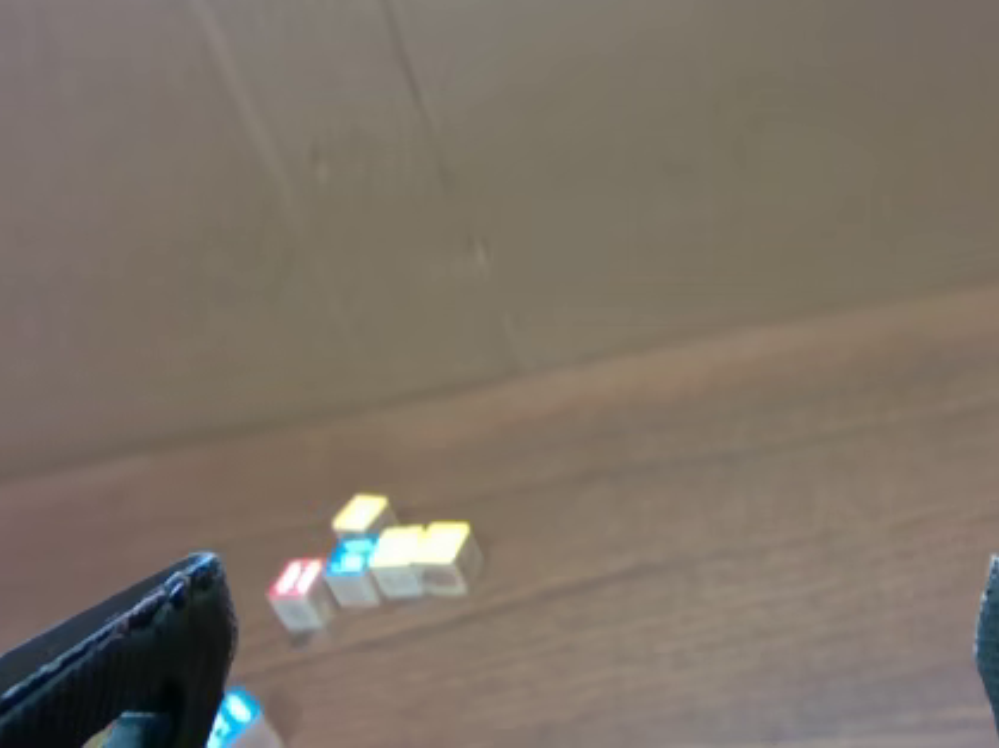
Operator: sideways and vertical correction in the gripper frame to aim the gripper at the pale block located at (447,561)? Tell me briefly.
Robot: You'd move 96 mm left and 260 mm down.
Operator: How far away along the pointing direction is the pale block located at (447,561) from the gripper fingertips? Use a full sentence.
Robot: Measured along the approach axis, the fingertips are short of the pale block located at (447,561) by 293 mm.
